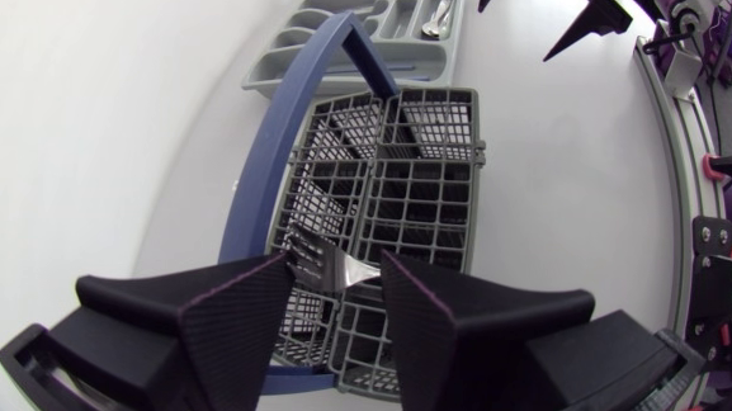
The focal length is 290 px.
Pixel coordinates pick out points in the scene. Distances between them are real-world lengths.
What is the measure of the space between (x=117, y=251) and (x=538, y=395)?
28.27 inches

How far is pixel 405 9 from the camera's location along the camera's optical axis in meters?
0.415

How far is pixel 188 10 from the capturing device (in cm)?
48.6

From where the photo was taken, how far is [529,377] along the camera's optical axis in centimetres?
3.6

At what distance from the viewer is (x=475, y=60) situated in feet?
1.146

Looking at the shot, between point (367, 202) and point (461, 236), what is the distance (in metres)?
0.066

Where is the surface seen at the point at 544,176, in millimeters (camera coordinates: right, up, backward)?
(191, 26, -264)

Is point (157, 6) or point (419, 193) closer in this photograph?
point (419, 193)

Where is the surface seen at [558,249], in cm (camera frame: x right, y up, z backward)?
(19.0, -4.7, -23.5)

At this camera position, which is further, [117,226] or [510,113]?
[117,226]

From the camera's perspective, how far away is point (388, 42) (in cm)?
36.3

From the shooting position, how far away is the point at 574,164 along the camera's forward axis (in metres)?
0.254

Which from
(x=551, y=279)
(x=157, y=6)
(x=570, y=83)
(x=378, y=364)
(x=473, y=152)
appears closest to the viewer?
(x=378, y=364)

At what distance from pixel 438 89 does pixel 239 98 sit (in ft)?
1.612

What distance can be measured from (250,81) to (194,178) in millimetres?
222

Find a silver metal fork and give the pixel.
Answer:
(321, 256)

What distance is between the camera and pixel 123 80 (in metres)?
0.403

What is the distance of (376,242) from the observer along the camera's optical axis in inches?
7.19
